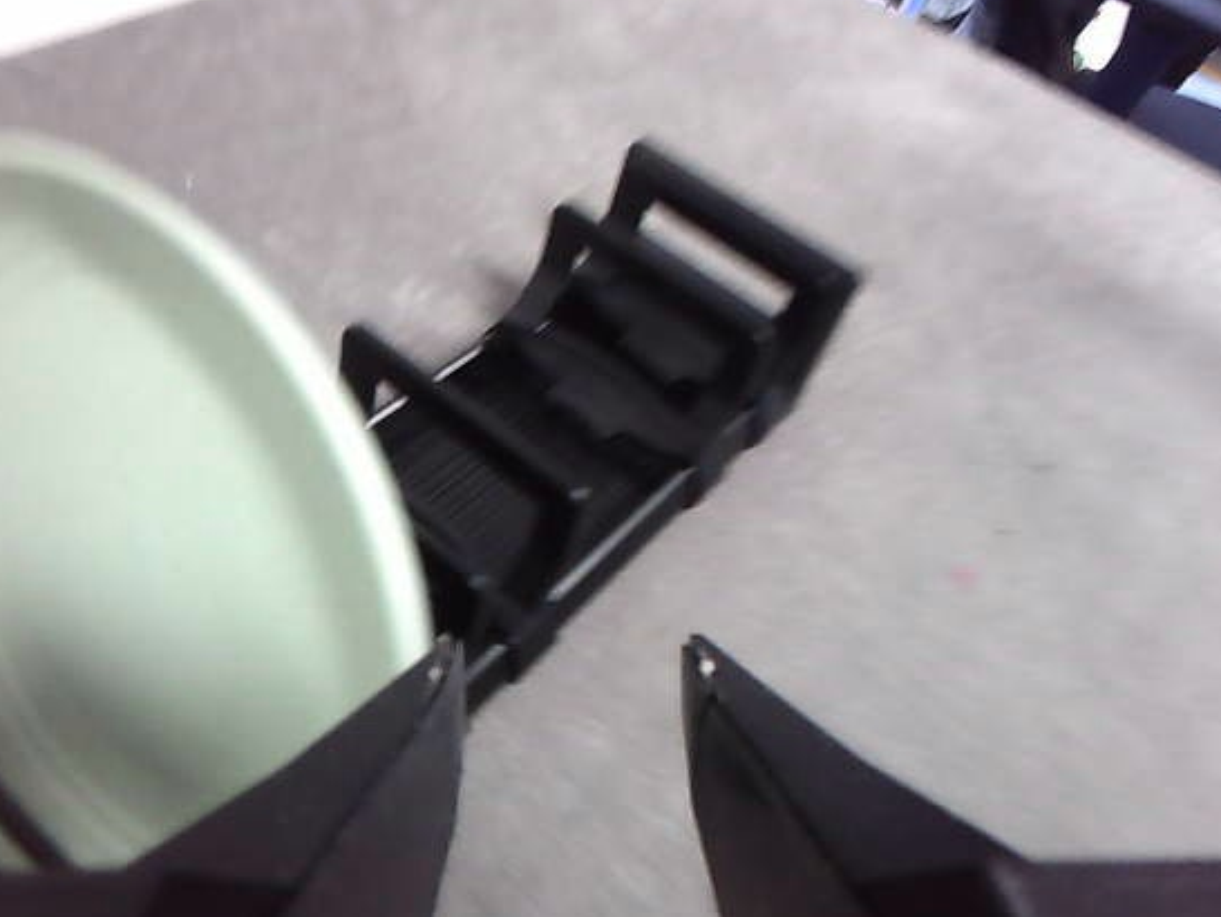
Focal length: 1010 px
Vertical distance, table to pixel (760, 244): 74 millimeters
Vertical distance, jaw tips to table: 204 millimeters
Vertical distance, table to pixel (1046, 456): 0 millimeters
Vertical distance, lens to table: 321 millimeters
